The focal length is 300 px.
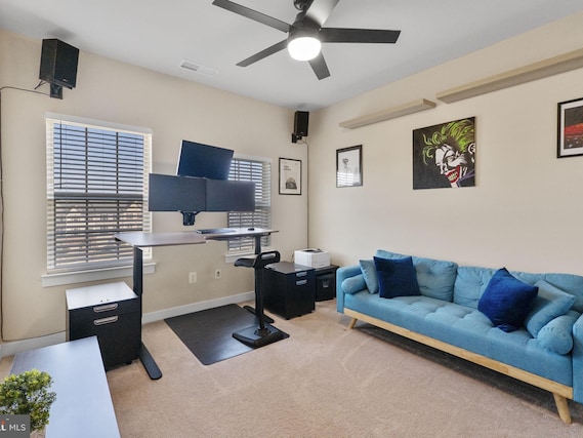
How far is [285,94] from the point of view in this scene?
3.99 metres

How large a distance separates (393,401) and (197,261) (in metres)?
2.53

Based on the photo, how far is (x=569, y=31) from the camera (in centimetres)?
245

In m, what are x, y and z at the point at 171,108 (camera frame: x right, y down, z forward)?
(-1.35, -1.25, 3.42)

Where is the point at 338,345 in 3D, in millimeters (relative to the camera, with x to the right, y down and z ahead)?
(439, 1179, 2859)

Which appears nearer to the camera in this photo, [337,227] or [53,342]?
[53,342]

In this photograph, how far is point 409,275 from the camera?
3.11 m

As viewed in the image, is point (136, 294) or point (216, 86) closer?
point (136, 294)

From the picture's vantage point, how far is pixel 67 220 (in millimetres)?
2834

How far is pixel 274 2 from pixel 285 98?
1.91 m

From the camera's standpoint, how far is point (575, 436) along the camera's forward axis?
1758 mm

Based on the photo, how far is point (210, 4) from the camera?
7.38ft

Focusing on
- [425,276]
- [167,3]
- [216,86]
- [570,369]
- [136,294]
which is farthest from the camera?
[216,86]

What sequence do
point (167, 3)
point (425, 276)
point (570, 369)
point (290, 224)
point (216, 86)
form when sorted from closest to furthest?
point (570, 369) < point (167, 3) < point (425, 276) < point (216, 86) < point (290, 224)

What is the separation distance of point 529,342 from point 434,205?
61.9 inches

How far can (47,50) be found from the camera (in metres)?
2.56

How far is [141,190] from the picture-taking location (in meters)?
3.25

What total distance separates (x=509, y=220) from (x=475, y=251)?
16.5 inches

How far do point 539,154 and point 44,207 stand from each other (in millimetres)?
4353

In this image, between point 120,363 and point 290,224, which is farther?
point 290,224

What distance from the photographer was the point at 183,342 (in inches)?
113

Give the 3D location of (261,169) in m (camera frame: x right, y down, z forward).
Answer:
(-0.42, -0.70, 4.30)

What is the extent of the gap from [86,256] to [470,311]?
11.7 feet
